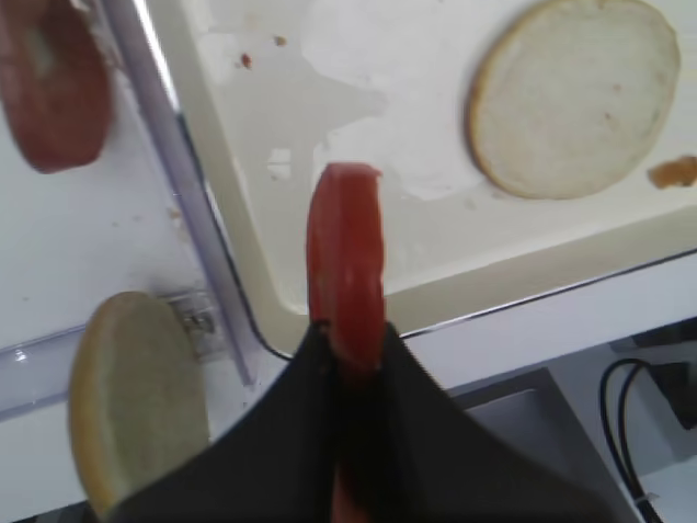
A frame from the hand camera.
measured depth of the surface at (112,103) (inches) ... 8.1
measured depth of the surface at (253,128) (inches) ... 8.7
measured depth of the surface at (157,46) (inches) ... 7.7
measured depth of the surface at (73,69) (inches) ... 7.1
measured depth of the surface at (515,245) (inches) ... 10.3
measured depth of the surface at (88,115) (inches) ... 7.3
